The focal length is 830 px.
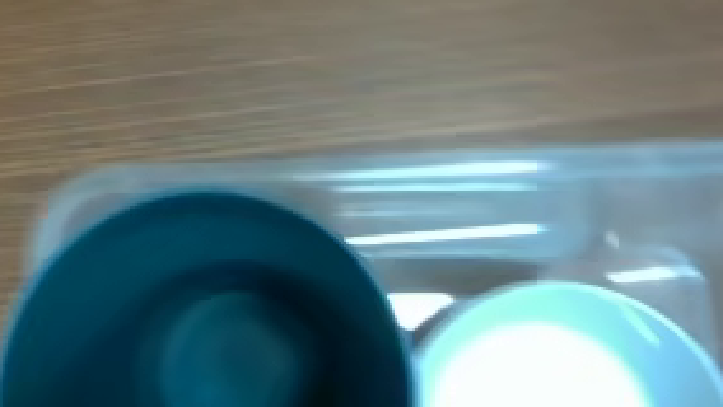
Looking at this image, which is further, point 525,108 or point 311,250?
point 525,108

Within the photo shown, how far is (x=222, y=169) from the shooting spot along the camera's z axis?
1.285 ft

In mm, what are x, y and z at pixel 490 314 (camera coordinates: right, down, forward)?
(47, 42, 331)

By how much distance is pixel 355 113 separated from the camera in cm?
40.0

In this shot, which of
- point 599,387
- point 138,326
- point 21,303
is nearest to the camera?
point 21,303

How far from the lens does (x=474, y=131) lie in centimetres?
40.3

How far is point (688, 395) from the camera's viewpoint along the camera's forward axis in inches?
13.08

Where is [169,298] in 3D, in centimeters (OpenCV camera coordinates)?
(-6.6, 3.3, 27.6)

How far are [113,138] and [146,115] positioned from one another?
0.020m

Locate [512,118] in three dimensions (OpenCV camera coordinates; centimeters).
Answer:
(6.9, -4.0, 40.5)

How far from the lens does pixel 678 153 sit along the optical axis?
0.265 metres

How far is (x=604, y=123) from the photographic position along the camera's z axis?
1.337 ft

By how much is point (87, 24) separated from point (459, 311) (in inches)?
9.11

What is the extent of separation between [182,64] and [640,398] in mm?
250

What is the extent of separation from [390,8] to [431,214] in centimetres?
16.3

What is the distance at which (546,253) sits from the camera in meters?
0.332

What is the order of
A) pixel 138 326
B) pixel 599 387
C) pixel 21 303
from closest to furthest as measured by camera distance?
pixel 21 303, pixel 138 326, pixel 599 387

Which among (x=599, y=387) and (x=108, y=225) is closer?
(x=108, y=225)

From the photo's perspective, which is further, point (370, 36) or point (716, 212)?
point (370, 36)

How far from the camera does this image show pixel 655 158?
264mm

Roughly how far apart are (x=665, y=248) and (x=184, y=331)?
219 millimetres

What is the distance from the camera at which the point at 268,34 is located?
404 mm
